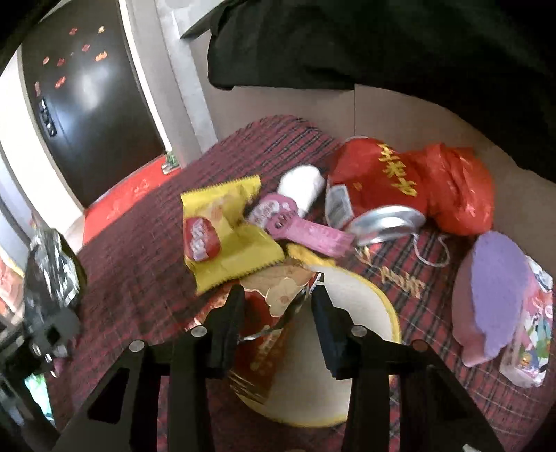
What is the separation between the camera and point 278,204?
174 mm

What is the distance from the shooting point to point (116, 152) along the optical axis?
57.36 inches

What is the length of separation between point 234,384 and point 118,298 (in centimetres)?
15.0

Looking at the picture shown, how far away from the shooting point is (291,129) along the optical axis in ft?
0.930

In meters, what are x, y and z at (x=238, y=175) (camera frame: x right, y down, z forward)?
(-0.048, -0.075, 0.255)

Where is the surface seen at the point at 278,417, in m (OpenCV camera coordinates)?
(0.001, 0.097, 0.084)

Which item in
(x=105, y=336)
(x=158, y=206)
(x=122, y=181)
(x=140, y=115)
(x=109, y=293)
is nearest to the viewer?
(x=105, y=336)

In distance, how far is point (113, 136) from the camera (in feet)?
4.439

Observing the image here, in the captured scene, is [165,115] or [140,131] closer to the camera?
[165,115]

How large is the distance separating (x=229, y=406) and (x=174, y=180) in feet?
0.948

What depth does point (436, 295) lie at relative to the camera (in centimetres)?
12.0

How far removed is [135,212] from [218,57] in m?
0.297

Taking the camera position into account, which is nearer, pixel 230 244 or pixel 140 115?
pixel 230 244

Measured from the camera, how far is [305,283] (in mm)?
118

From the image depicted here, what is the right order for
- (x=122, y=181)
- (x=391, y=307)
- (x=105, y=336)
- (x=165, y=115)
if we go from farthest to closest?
(x=122, y=181) → (x=165, y=115) → (x=105, y=336) → (x=391, y=307)

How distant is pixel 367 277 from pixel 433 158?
0.356 ft

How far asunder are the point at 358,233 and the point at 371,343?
75mm

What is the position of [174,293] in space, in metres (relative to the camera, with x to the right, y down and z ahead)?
(-0.085, 0.048, 0.160)

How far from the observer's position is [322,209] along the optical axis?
0.636ft

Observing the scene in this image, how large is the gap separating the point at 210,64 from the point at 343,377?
450mm

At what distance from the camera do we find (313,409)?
0.273ft

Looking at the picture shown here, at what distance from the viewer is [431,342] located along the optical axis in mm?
100

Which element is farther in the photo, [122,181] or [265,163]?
[122,181]
